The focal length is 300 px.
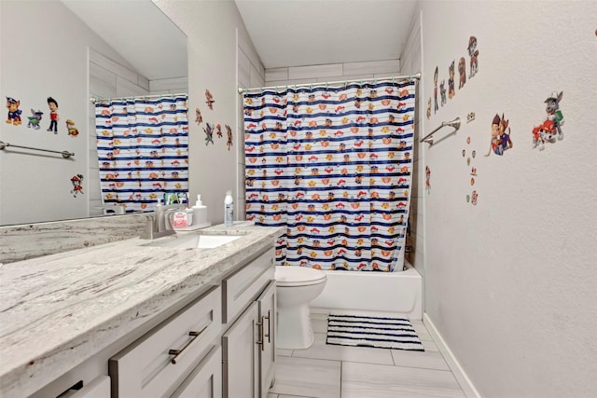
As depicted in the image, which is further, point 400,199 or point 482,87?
point 400,199

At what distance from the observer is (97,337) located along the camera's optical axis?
15.6 inches

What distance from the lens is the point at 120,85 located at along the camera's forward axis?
122cm

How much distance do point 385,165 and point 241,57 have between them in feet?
5.05

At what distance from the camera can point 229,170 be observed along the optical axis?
2328 millimetres

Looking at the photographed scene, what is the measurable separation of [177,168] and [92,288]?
109 centimetres

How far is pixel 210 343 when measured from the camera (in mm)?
779

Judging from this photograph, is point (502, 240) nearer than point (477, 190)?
Yes

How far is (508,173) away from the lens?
1.04m

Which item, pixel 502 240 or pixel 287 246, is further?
pixel 287 246

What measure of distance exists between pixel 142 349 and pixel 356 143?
2.16 meters

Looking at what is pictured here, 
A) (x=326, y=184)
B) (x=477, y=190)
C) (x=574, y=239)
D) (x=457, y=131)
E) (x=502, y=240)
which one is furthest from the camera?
(x=326, y=184)

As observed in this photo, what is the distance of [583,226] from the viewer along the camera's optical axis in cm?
71

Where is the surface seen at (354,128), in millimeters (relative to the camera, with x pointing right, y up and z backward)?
(453, 579, -2424)

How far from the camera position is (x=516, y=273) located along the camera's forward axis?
3.25 feet

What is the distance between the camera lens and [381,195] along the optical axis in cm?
239

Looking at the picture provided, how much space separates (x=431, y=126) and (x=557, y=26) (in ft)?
4.24

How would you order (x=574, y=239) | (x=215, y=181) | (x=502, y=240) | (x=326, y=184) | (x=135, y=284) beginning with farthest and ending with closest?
(x=326, y=184) > (x=215, y=181) > (x=502, y=240) > (x=574, y=239) > (x=135, y=284)

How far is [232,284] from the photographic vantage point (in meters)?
0.91

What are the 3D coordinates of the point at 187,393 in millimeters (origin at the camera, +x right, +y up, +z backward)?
(-244, -431, -656)

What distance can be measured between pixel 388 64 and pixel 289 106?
1344 mm

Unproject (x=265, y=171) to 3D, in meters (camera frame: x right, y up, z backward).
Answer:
(-0.29, 0.23, -2.57)

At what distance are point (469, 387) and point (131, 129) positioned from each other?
6.30 feet
